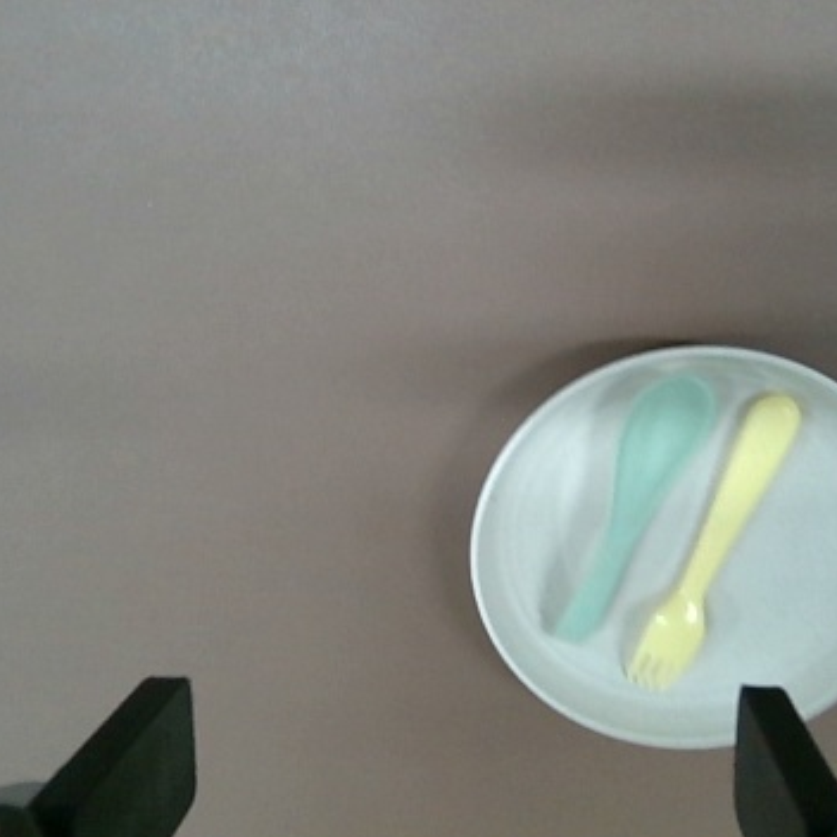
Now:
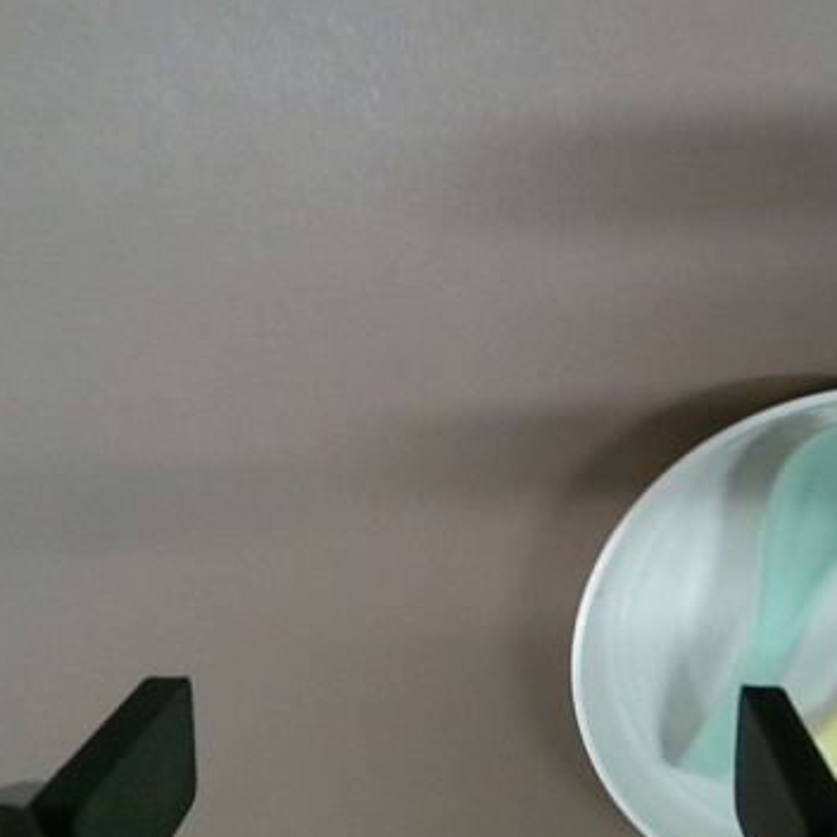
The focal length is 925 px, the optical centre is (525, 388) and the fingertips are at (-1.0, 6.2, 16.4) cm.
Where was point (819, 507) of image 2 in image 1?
[658, 438]
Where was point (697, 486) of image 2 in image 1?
[570, 415]
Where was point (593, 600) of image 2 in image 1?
[487, 502]
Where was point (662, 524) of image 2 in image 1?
[542, 445]
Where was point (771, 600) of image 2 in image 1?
[622, 506]
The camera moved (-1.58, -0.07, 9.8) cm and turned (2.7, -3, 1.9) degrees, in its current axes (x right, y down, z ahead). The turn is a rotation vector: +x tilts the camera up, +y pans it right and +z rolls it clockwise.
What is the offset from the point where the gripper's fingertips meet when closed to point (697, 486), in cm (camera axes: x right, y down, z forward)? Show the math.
Same point in image 1: (570, 415)
Lens distortion: small
Corrected for the turn = (570, 415) rotated by (-2.7, 3, -1.9) degrees = (620, 457)
Shift in x = 620 − 697 = -77 px
Pixels from centre = 620 − 525 = 95 px
Depth = (focal length × move right − pixels from centre × move ahead) / shift = (925 × (-1.58) − 95 × 9.8) / (-77) = (-1461.5 − 931) / (-77) = -2392.5 / (-77) = 31.1 cm
Right of the camera = (x − centre x) × depth / focal length = (697 − 525) × 31.1 / 925 = 5.8 cm
Down from the camera = (y − centre y) × depth / focal length = (486 − 388) × 31.1 / 925 = 3.3 cm
From the fingertips = (right, down, depth) − fingertips = (5.8, 3.3, 31.1) − (-1.0, 6.2, 16.4) = (6.8, -2.9, 14.7) cm
Is that point where the fingertips would close? no
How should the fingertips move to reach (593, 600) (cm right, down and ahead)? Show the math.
Same point in image 1: (487, 502)
Lens distortion: small
Corrected for the turn = (487, 502) rotated by (-2.7, 3, -1.9) degrees = (540, 547)
Shift in x = 540 − 593 = -53 px
Pixels from centre = 540 − 525 = 15 px
Depth = (focal length × move right − pixels from centre × move ahead) / shift = (925 × (-1.58) − 15 × 9.8) / (-53) = (-1461.5 − 147) / (-53) = -1608.5 / (-53) = 30.3 cm
Right of the camera = (x − centre x) × depth / focal length = (593 − 525) × 30.3 / 925 = 2.2 cm
Down from the camera = (y − centre y) × depth / focal length = (600 − 388) × 30.3 / 925 = 6.9 cm
From the fingertips = (right, down, depth) − fingertips = (2.2, 6.9, 30.3) − (-1.0, 6.2, 16.4) = (3.2, 0.7, 13.9) cm
Is that point where the fingertips would close? no
